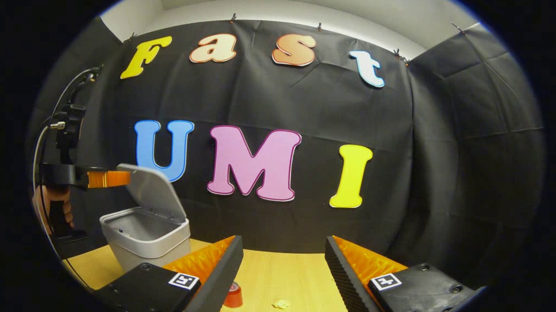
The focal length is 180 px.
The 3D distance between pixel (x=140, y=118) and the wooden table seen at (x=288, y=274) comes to 100.6cm.
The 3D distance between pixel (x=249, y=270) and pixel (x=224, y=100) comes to 79.1cm.
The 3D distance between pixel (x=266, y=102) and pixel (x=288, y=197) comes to 44.6cm.
